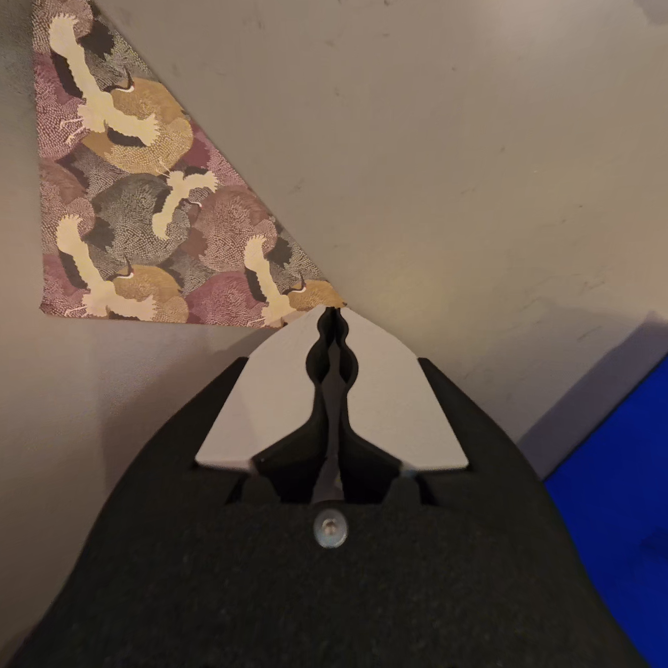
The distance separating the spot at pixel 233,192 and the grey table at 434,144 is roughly 106 mm.
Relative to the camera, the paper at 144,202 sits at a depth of 130 mm.
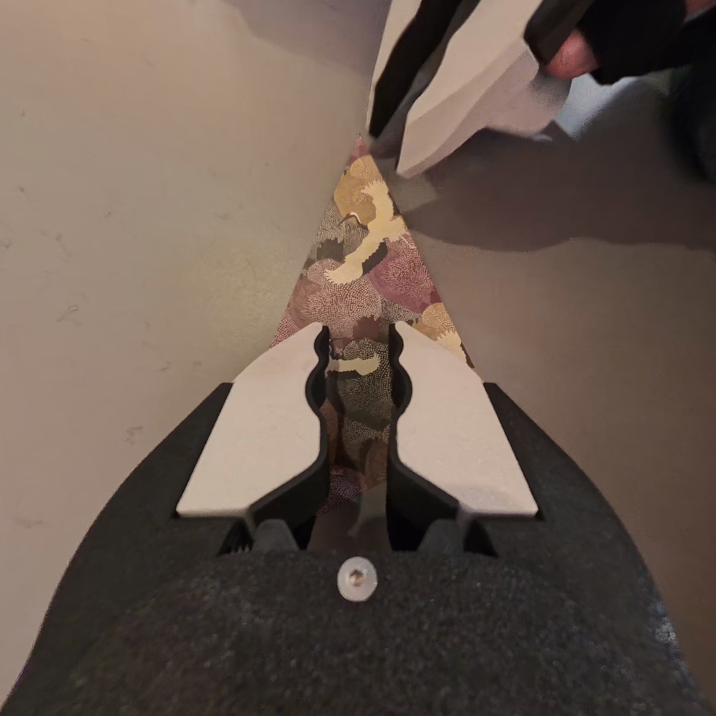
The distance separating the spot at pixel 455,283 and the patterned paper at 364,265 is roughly 44 mm.
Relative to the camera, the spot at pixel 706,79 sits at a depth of 158 mm.
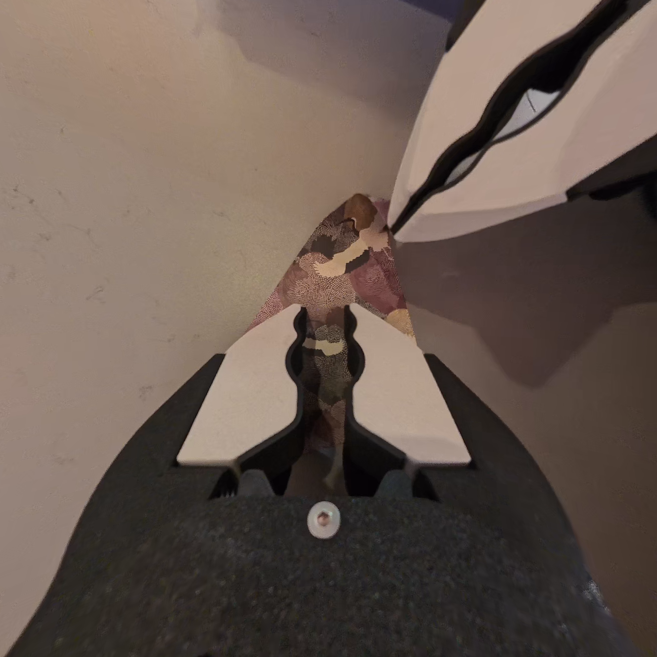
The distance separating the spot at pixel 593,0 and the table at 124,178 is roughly 197 mm.
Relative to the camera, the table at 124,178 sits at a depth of 153 mm.
